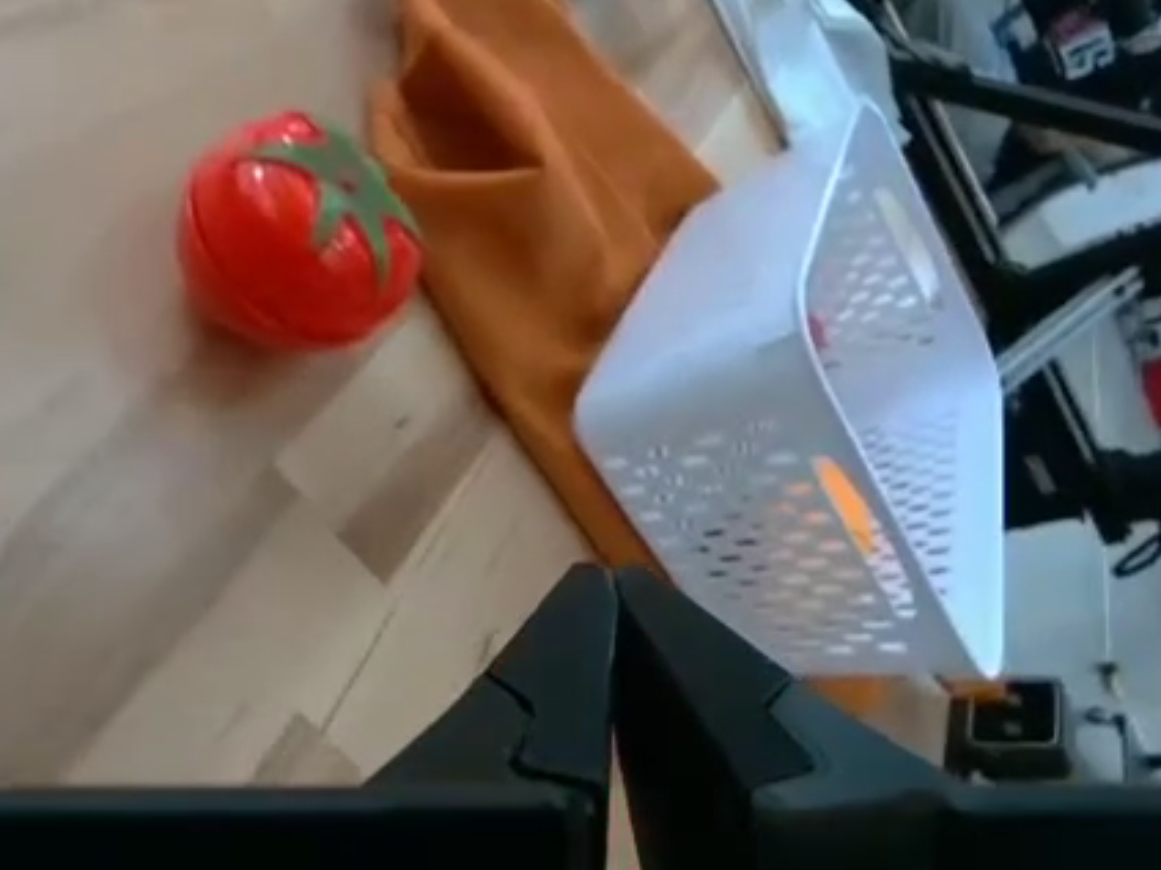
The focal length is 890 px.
The distance from the camera to the tomato is 18.6 cm.
A gripper closing on the tomato needs an opening of about 5.3 cm.
